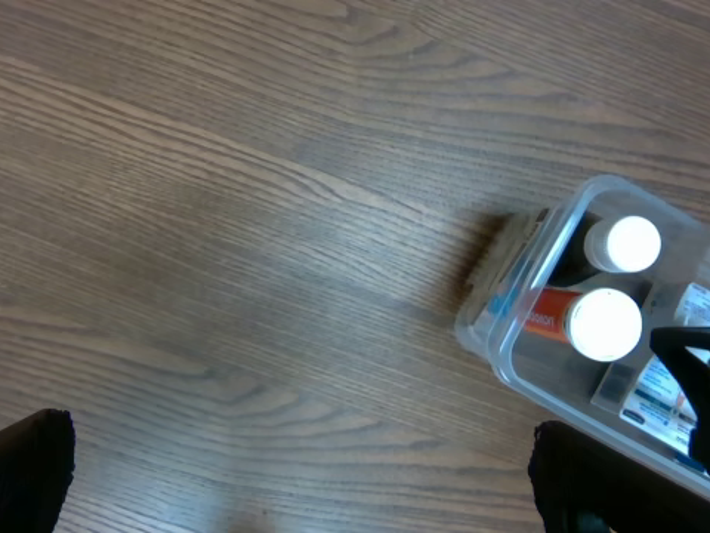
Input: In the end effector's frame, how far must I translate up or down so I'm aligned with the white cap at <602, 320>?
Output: down by 4.7 cm
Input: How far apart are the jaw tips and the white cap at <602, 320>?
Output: 19.0 cm
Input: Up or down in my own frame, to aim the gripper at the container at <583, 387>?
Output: down
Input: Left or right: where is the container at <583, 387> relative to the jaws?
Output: right
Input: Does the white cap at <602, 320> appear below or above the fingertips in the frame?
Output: above
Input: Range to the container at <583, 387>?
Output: 36.9 cm
